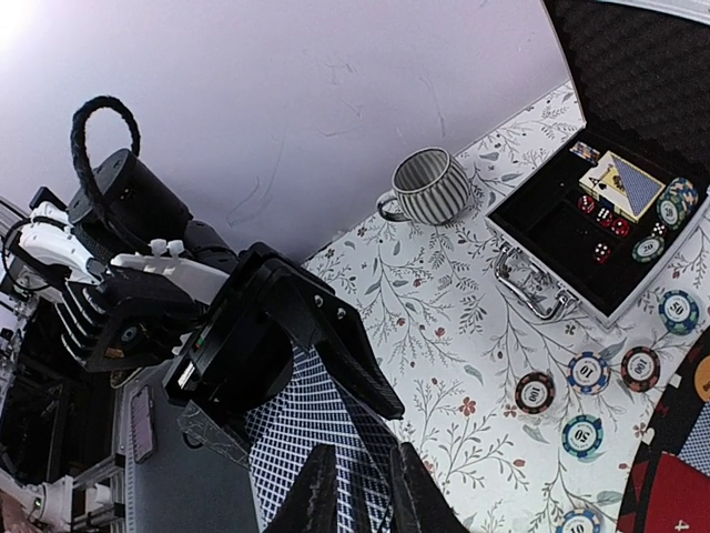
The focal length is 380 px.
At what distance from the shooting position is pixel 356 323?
0.644ft

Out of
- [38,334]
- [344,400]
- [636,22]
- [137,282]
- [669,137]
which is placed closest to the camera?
[137,282]

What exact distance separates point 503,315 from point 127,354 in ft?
1.218

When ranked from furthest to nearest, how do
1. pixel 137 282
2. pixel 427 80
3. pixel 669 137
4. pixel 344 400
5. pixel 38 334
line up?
1. pixel 38 334
2. pixel 427 80
3. pixel 669 137
4. pixel 344 400
5. pixel 137 282

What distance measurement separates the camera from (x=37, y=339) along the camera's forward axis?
8.517 ft

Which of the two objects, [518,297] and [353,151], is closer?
[518,297]

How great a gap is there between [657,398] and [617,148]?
0.299m

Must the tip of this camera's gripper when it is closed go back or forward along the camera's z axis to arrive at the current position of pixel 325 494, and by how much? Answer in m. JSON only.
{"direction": "back", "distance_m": 0.022}

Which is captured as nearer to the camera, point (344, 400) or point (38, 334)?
point (344, 400)

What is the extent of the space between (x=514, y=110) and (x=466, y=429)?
557mm

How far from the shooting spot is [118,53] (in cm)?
40.2

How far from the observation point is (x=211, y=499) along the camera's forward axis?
45.8cm

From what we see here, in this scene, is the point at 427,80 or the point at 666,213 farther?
the point at 427,80

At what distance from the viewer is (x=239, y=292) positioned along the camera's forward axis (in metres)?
0.176

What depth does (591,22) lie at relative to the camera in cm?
27.0

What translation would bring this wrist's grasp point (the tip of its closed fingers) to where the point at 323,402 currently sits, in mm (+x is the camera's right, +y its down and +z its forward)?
(-14, 1, 47)

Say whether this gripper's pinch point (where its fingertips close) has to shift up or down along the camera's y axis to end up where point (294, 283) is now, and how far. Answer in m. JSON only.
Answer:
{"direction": "up", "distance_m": 0.044}

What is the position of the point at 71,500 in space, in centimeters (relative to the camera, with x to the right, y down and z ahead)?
(-70.8, 58.4, 62.3)

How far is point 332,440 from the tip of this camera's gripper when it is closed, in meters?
0.036

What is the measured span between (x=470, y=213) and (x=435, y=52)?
0.868ft

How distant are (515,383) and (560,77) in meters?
0.582

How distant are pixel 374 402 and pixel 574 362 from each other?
254mm

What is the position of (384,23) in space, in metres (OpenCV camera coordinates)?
(0.040, -0.350, 0.475)

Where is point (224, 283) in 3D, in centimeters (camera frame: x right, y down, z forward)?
(-6.6, 1.0, 18.3)

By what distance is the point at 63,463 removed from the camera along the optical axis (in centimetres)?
215.0

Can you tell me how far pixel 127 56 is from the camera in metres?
0.410

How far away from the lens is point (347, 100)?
54.5 centimetres
